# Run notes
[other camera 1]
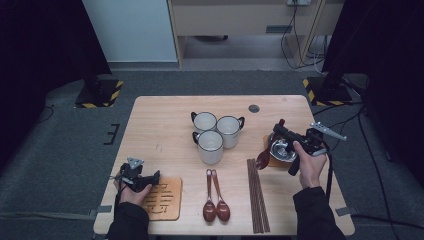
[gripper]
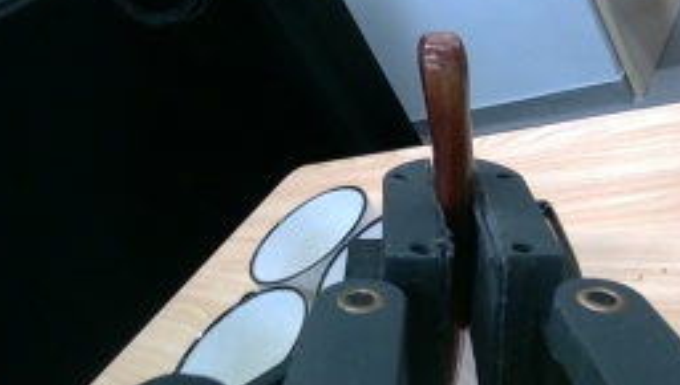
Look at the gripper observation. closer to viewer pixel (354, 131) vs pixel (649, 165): Pixel (649, 165)
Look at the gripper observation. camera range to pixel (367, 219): 0.339 m
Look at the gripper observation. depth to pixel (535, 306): 0.075 m
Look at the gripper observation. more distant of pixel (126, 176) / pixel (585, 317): Pixel (126, 176)
